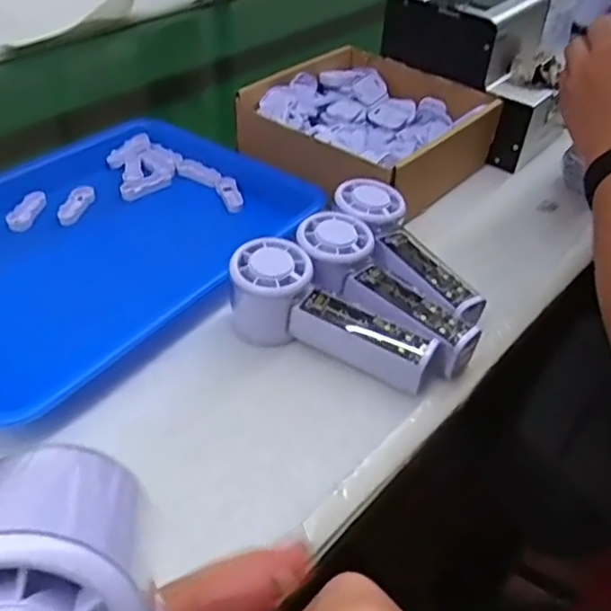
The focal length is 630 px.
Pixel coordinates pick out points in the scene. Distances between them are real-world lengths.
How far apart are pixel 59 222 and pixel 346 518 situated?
364 mm

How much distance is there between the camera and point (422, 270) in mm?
479

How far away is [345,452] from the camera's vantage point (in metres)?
0.392

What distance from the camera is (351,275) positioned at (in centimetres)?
46.7

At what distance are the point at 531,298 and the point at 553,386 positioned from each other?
0.353 ft

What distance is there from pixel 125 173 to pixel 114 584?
533 mm

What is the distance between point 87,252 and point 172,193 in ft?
0.344

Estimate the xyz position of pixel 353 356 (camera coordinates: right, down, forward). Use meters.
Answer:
(0.033, 0.035, 0.436)

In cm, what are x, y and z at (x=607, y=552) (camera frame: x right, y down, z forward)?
(29.3, 23.9, 61.1)

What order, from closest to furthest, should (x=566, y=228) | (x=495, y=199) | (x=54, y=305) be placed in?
(x=54, y=305), (x=566, y=228), (x=495, y=199)

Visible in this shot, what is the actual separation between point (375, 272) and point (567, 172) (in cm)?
31.1

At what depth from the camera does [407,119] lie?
67.5 centimetres

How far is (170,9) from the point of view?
1042 mm

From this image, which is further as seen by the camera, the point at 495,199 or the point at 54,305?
the point at 495,199

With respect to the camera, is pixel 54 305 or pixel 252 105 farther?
pixel 252 105

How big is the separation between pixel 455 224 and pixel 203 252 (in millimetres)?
262

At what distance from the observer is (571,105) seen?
21.38 inches

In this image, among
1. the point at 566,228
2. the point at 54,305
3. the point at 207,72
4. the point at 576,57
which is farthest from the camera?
the point at 207,72

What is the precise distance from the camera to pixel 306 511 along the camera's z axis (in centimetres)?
36.2

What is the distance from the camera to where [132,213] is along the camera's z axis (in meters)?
0.583

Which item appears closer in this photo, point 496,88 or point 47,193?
point 47,193

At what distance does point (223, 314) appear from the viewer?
48.8 cm

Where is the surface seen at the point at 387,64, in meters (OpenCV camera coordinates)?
(0.090, -0.266, 0.695)
